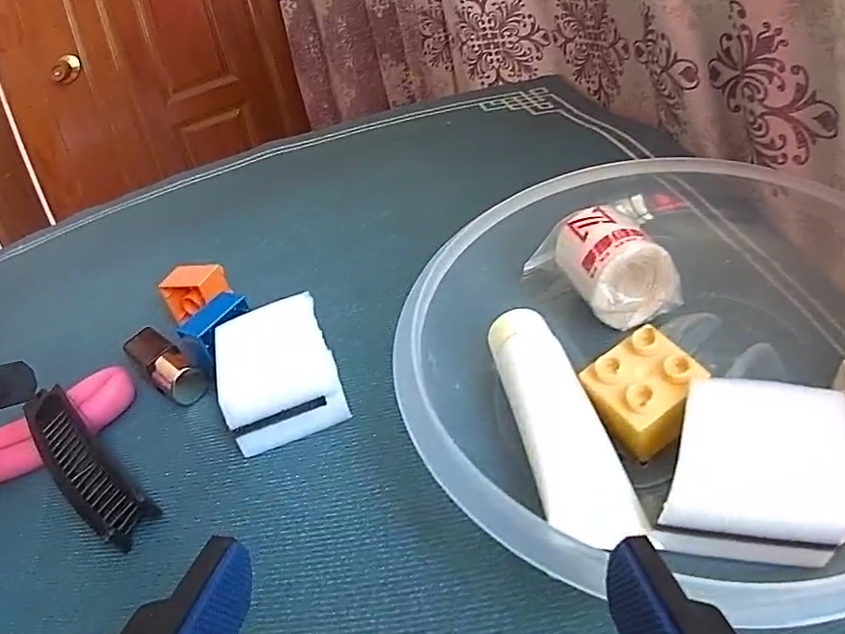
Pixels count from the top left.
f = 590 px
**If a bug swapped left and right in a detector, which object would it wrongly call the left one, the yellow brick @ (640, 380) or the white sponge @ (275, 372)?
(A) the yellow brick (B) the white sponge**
A

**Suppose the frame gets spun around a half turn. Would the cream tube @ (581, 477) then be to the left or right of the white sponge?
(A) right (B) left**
B

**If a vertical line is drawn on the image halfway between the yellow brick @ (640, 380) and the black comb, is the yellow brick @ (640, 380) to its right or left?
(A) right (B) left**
A

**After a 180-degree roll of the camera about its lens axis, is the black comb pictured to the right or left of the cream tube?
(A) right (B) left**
A

